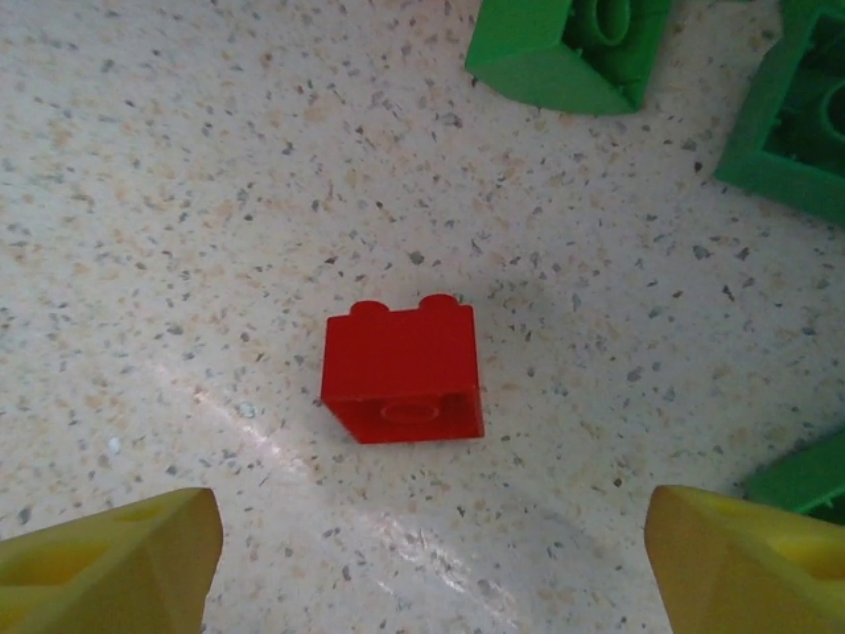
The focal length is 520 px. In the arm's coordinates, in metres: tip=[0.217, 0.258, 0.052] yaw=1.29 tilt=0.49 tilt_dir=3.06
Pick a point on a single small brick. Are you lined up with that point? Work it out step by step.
Single small brick: pixel (403, 366)
Where the gripper would land: (448, 457)
Gap right in the picture ≈ -0.007 m
Gap up in the picture ≈ 0.026 m
Picture right, in the arm's axes = (cos(yaw), sin(yaw)) = (cos(1.29), sin(1.29)) = (0.277, 0.961)
Picture up, in the arm's axes = (-sin(yaw), cos(yaw)) = (-0.961, 0.277)
Move = gap right × picture right + gap up × picture up = -0.007 × (0.277, 0.961) + 0.026 × (-0.961, 0.277) = (-0.027, 0.000) m
New position = tip + move = (0.217, 0.258) + (-0.027, 0.000) = (0.190, 0.258) m
Distance to move = √((-0.027)² + 0.000²) = 0.027 m
Lined up (within 0.02 m)? 0.027 ≥ 0.02, so no
